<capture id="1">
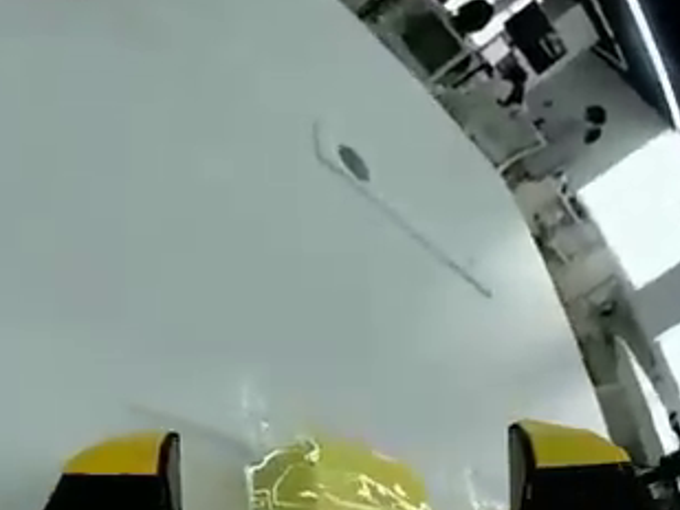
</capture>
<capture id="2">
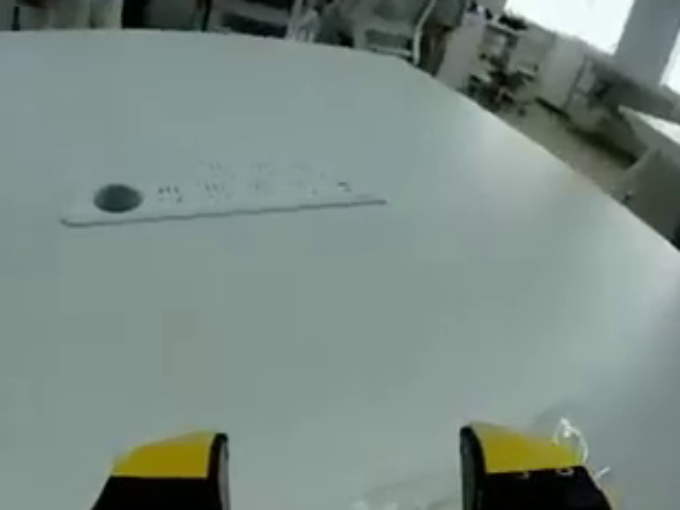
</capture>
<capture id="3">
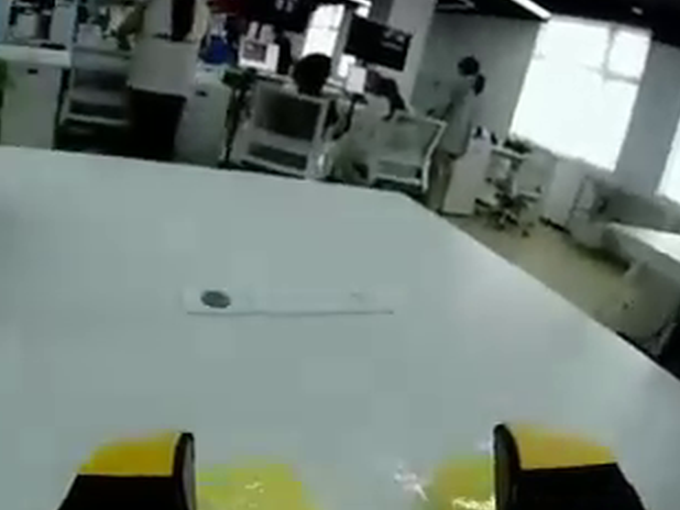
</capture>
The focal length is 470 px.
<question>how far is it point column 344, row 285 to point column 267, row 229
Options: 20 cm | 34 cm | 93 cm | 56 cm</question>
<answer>20 cm</answer>
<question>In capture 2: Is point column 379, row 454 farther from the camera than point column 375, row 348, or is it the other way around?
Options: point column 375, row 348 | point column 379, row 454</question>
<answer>point column 375, row 348</answer>
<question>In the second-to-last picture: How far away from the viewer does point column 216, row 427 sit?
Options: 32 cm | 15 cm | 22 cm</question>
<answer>22 cm</answer>
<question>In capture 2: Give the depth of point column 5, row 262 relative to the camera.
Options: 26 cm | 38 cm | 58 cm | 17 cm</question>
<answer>26 cm</answer>
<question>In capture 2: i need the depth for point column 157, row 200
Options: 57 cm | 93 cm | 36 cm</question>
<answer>36 cm</answer>
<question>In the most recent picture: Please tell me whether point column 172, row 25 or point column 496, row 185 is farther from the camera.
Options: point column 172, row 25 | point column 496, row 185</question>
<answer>point column 496, row 185</answer>
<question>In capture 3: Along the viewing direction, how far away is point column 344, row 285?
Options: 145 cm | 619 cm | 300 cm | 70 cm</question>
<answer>70 cm</answer>
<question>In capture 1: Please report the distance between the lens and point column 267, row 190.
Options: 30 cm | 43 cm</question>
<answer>30 cm</answer>
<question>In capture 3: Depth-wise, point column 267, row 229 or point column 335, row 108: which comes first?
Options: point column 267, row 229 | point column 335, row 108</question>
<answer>point column 267, row 229</answer>
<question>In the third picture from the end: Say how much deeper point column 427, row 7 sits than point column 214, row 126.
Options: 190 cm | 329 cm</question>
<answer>190 cm</answer>
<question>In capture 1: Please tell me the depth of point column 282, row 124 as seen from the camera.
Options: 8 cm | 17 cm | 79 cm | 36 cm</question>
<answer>36 cm</answer>
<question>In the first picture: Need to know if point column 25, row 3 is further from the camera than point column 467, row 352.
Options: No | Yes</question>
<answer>No</answer>
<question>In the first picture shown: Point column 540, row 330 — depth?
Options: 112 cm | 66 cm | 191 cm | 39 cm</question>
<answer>66 cm</answer>
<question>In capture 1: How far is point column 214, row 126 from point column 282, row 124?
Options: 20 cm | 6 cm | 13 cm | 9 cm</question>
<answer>9 cm</answer>
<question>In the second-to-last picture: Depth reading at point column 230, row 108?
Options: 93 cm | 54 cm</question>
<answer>54 cm</answer>
